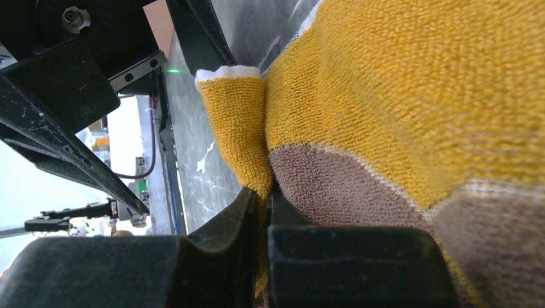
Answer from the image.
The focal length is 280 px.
**i need the depth for the point at 216,152**
roughly 260mm

**i need the depth for the point at 112,99**
roughly 179mm

**i need the depth for the point at 423,114**
roughly 70mm

**i need the depth for the point at 161,152**
roughly 518mm

**i need the depth for the point at 313,174**
roughly 106mm

**i need the depth for the point at 75,142**
roughly 123mm

**How far does the camera sit from the point at 428,46?**
roughly 71mm

